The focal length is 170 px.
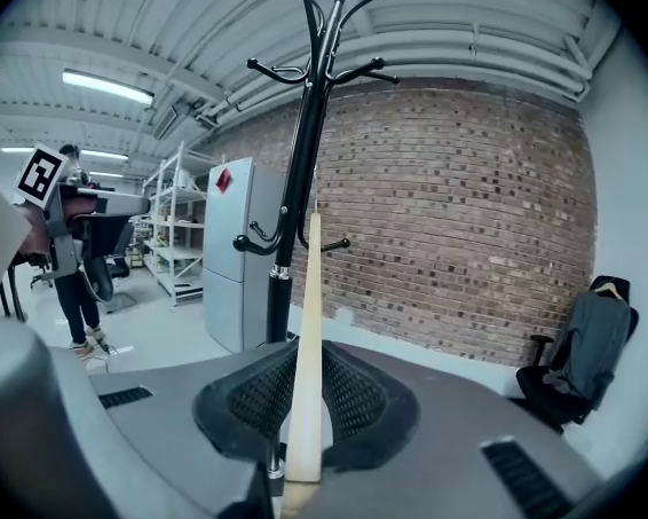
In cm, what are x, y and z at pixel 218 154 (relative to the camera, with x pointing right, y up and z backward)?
(-147.2, 146.9, -192.0)

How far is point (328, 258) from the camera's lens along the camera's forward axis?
142.0 cm

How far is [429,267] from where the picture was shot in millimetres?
1103

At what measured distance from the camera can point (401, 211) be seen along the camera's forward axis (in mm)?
1145

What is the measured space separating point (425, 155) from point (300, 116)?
1194 mm

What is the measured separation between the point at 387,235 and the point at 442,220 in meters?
0.395

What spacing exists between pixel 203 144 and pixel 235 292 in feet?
8.751

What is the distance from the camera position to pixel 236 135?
1744 mm

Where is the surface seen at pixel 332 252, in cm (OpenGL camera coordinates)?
(7.0, 5.5, -139.8)

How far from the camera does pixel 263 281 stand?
1292 millimetres

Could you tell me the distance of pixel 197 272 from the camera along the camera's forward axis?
2282 millimetres

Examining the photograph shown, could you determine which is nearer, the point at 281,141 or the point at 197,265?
the point at 281,141

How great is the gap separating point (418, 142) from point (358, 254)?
0.957m

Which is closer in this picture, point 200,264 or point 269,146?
point 269,146

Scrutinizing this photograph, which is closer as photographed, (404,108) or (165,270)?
(404,108)

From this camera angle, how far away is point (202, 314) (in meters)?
1.615

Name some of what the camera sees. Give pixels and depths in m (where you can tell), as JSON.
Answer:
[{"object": "rack", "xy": [295, 163], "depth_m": 0.271}, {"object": "hanger", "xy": [309, 289]}]

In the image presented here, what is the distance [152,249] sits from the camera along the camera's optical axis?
1852 millimetres
